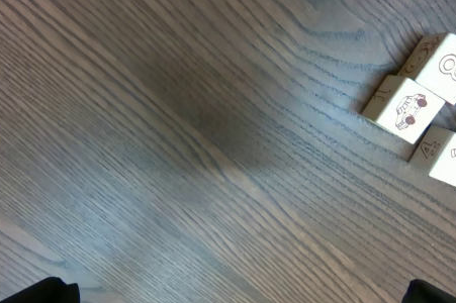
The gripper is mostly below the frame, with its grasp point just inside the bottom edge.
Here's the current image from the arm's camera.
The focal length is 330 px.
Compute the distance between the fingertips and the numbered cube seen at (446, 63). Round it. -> Around 18 centimetres.
